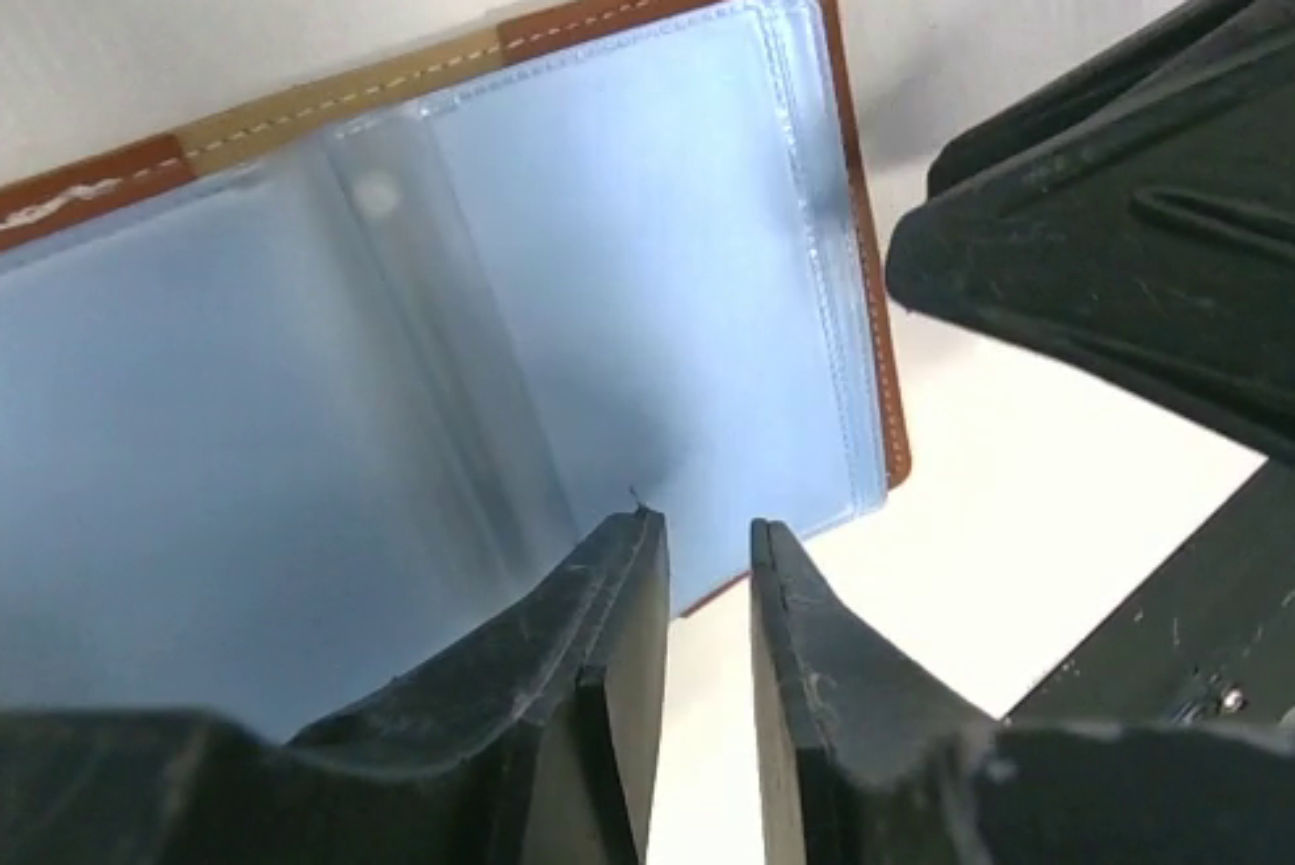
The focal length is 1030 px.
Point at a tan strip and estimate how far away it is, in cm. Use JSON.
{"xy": [229, 138], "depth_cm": 12.5}
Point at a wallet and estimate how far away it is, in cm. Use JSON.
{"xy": [263, 393], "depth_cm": 13.1}
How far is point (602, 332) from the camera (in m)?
0.16
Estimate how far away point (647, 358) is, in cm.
16.3
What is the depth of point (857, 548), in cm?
21.8
